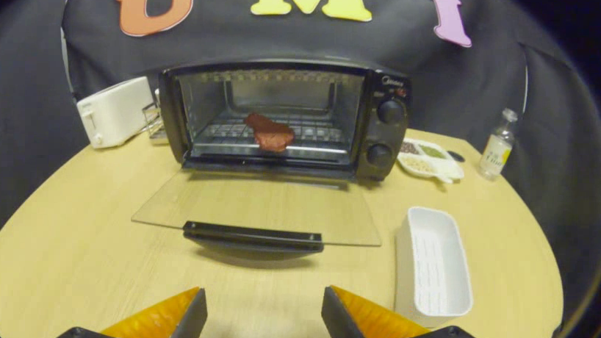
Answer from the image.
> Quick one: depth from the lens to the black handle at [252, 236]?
Approx. 21.2 centimeters.
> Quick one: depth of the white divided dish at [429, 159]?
Approx. 46.3 centimeters.
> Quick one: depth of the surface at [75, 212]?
Approx. 25.8 centimeters.
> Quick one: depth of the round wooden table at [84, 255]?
Approx. 18.8 centimeters.
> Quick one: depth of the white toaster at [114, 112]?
Approx. 42.3 centimeters.
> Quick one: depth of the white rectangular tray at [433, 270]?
Approx. 22.2 centimeters.
